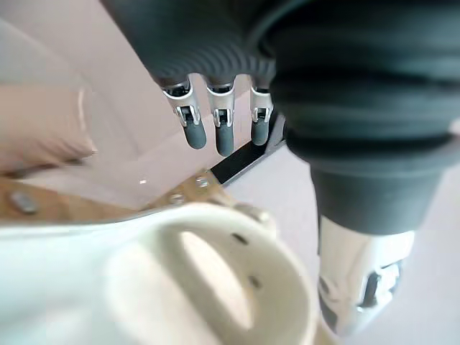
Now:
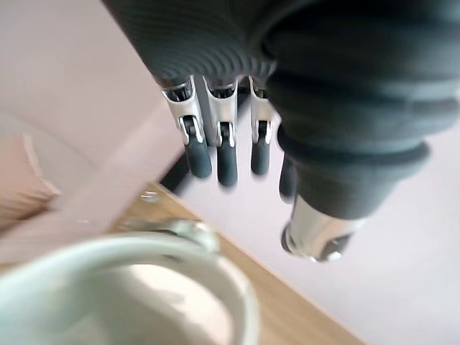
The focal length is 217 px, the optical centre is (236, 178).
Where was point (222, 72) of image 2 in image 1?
on the gripper
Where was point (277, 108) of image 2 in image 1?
on the gripper
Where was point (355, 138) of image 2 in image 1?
on the gripper
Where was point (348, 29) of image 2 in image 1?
on the gripper
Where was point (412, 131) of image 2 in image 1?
on the gripper
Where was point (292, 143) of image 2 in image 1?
on the gripper
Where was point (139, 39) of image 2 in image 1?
on the gripper
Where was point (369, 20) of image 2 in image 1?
on the gripper
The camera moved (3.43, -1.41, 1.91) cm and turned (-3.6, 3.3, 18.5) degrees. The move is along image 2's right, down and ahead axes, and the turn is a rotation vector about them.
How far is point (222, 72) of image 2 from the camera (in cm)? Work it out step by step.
In image 1: it moves with the camera, so can't triangulate
Depth by eye ≈ 6.8 cm
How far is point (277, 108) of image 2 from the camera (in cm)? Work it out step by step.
In image 1: it moves with the camera, so can't triangulate
Depth by eye ≈ 6.2 cm
